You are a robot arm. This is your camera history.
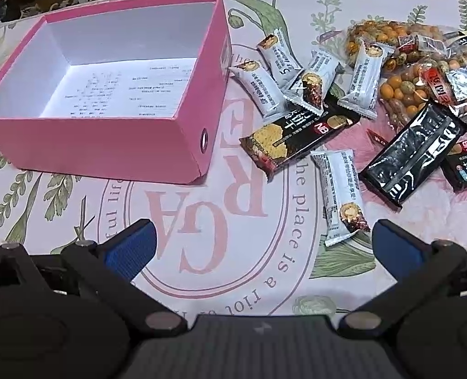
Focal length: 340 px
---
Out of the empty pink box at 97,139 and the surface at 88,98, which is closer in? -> The empty pink box at 97,139
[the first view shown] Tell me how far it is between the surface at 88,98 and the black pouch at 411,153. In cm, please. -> 42.7 cm
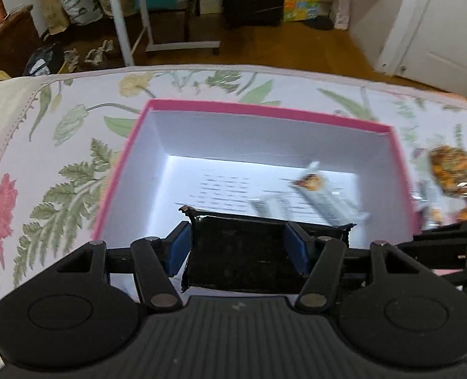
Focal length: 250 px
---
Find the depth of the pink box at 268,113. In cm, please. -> 25.9 cm
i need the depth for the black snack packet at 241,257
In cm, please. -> 14.9 cm
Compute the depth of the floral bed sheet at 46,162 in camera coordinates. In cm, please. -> 34.1 cm
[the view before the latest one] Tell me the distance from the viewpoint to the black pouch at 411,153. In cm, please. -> 31.2 cm
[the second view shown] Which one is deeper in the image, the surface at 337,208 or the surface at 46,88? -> The surface at 46,88
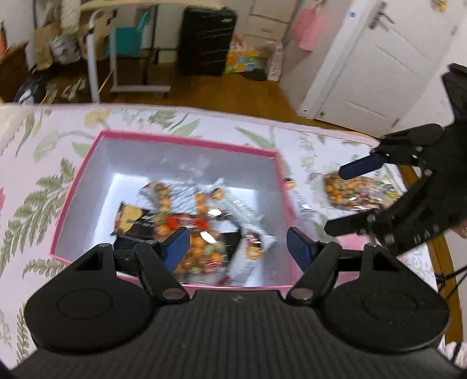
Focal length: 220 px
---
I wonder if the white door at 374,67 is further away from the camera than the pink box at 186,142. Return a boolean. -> True
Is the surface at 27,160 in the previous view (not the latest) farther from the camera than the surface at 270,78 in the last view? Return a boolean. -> False
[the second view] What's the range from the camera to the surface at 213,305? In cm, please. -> 6.1 cm
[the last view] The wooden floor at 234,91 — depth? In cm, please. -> 146.5 cm
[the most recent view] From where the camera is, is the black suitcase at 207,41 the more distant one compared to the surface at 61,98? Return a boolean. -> True
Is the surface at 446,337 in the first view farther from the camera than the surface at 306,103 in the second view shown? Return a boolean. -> False
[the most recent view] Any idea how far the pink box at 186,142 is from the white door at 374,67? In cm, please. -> 147.0 cm
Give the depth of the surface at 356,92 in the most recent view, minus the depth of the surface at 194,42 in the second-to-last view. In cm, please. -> 19.1 cm
